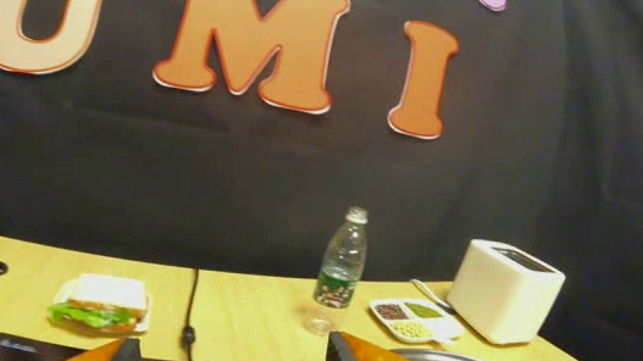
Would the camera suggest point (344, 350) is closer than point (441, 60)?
Yes

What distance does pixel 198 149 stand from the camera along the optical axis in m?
0.722

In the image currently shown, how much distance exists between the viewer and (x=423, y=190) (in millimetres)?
918

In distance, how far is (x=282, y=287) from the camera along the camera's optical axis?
2.371 ft

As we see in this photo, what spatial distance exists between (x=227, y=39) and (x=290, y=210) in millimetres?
415

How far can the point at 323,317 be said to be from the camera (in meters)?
0.569

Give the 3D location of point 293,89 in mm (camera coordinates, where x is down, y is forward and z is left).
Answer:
(-207, 764, 52)

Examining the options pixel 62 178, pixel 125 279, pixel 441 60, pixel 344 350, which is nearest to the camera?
pixel 344 350

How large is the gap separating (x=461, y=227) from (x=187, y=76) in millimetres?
780

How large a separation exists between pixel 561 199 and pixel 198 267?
92.8 centimetres

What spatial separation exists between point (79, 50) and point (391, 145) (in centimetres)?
69.0

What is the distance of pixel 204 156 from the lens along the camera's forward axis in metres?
0.729

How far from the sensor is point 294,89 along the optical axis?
76.5cm

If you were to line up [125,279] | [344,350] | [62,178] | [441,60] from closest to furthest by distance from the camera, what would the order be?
[344,350]
[125,279]
[62,178]
[441,60]

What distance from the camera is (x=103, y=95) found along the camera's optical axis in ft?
2.090

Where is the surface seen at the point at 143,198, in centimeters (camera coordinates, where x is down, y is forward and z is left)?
(4.2, 70.8, 34.7)

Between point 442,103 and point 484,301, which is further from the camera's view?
point 442,103

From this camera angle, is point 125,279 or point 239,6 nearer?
point 125,279

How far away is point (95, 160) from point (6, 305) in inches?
14.69

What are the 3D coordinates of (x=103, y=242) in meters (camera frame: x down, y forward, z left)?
(0.150, 0.700, 0.441)

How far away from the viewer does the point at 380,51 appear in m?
0.806

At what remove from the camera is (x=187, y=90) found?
0.692 metres

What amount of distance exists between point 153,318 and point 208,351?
0.359 ft
